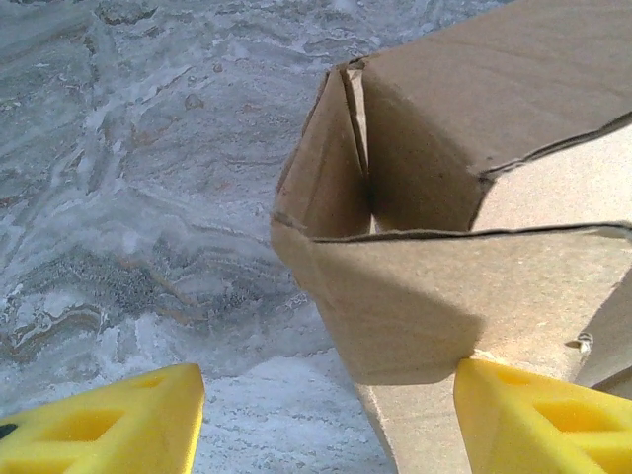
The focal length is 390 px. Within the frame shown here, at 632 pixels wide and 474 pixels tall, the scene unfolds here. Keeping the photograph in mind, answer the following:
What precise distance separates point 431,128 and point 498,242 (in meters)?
0.027

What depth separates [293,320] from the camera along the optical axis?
8.44 inches

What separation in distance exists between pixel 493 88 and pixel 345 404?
0.166 m

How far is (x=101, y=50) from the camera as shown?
1.000ft

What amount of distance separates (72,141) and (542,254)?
0.307m

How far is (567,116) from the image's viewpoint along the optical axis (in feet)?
0.233

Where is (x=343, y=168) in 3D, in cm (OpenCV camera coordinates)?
(0.6, -1.8, 9.8)

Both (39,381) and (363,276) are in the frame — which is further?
(39,381)

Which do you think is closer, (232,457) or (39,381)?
(232,457)

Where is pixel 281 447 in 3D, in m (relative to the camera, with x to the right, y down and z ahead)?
(-0.019, 0.105, 0.192)

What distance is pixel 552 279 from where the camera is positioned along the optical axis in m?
0.070

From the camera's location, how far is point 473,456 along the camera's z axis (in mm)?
83

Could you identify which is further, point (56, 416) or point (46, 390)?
point (46, 390)

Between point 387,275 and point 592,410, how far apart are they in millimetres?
43

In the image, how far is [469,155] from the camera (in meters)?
0.069

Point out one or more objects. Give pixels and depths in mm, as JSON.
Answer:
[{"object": "box", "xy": [415, 296], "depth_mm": 71}]

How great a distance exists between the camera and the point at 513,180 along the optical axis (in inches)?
2.67

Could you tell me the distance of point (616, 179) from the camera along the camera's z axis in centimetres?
7.6
